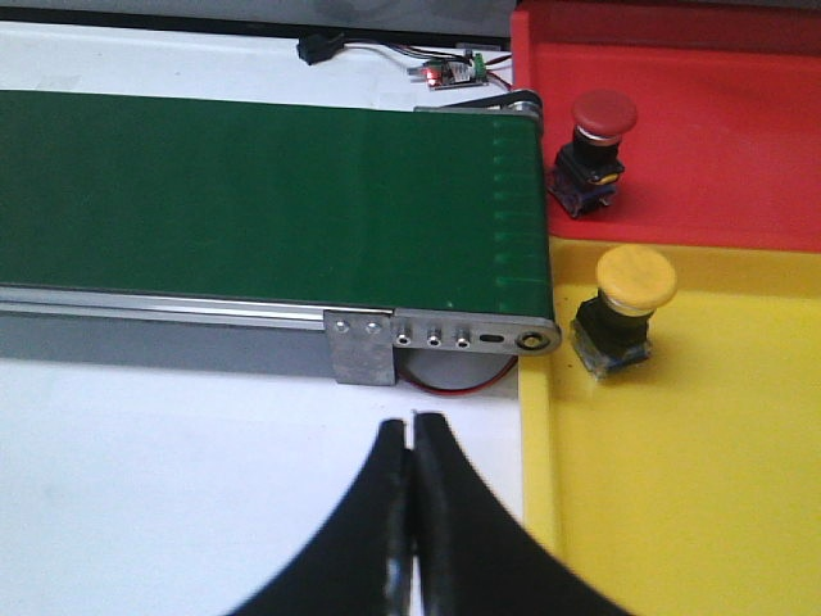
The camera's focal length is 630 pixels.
In an upside-down mirrored copy of this picture, flipped only top to bottom, which half holds the part of the red tray near (720, 154): left or right? -> Right.
Which side of centre, left or right, is the only one the yellow button near (634, 275) is present in? -> Right.
